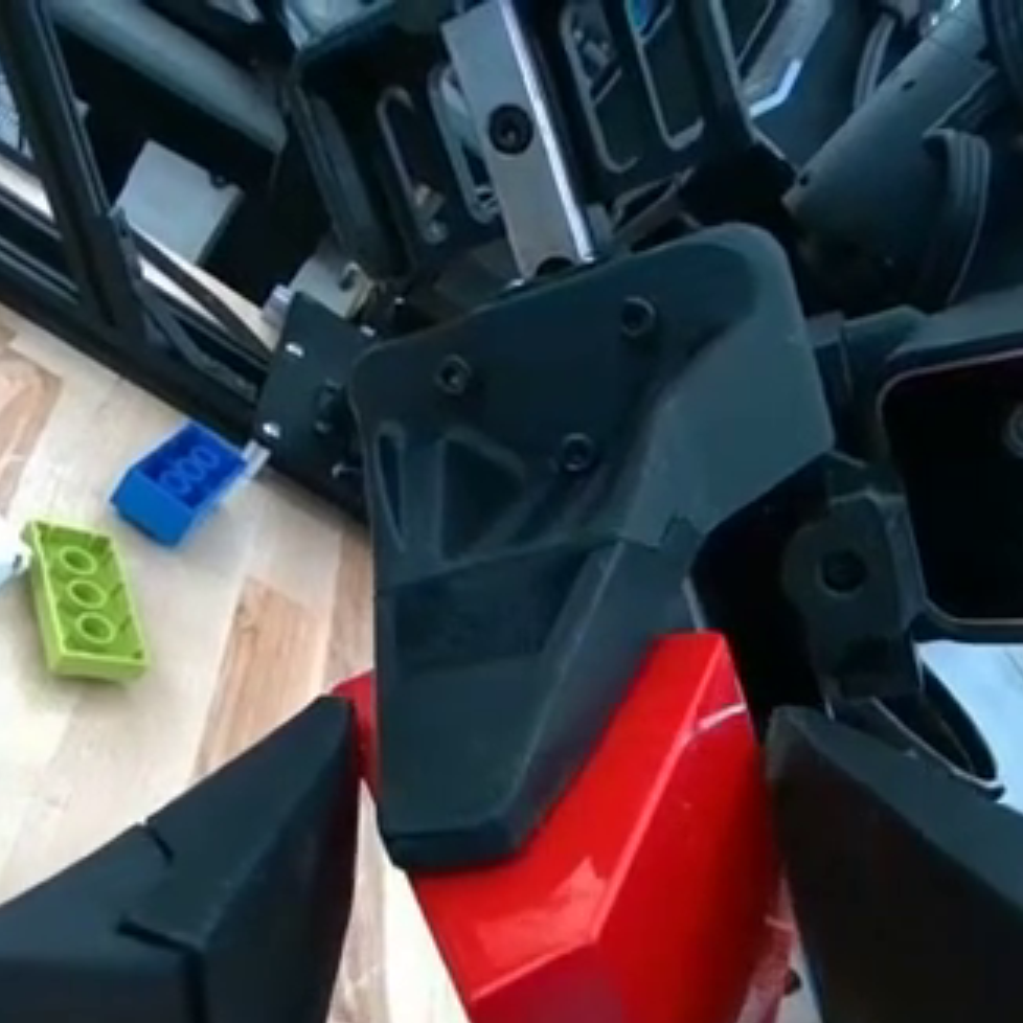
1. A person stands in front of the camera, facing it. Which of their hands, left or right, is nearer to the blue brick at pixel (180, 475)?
Right
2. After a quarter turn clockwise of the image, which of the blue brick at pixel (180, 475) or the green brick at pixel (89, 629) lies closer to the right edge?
The blue brick
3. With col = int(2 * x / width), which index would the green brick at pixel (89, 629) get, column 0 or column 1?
Column 0
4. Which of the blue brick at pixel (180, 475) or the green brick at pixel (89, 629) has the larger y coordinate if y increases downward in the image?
The green brick
